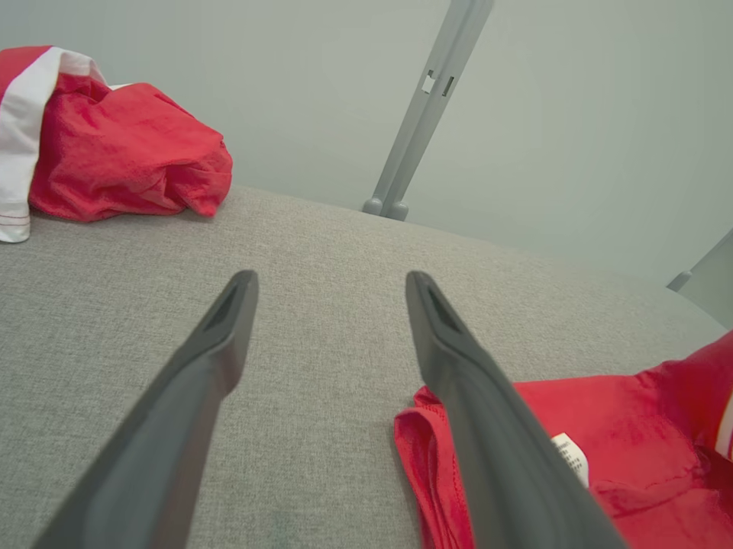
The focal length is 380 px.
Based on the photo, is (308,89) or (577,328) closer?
(577,328)

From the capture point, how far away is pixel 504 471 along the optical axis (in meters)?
0.07

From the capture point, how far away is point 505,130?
0.74 m

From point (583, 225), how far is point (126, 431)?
1061 mm

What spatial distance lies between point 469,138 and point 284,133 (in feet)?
1.17

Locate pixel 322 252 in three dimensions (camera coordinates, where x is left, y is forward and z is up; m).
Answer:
(0.039, 0.330, 0.020)

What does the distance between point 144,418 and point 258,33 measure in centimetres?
64.0

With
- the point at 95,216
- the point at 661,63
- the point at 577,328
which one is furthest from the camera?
the point at 661,63

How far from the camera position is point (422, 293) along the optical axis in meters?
0.10

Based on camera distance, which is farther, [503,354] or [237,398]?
[503,354]

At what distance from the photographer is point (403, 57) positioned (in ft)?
2.05

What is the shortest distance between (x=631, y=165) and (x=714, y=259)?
55.9cm

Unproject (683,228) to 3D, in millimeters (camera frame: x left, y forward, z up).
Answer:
(-809, 1025, 119)

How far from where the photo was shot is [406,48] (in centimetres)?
61.6

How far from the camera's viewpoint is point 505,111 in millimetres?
715

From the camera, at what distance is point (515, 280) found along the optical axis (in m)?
0.42

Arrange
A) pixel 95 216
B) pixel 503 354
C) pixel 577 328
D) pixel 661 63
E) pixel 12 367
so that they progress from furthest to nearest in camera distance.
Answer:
pixel 661 63
pixel 577 328
pixel 503 354
pixel 95 216
pixel 12 367

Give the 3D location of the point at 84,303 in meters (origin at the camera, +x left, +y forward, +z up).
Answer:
(0.168, 0.203, -0.018)

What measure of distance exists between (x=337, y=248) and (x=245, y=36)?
0.43 meters

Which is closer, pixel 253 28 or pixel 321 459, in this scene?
pixel 321 459

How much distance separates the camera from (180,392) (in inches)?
2.66

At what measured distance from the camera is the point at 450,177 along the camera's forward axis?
2.600 ft

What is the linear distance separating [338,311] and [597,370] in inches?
9.22
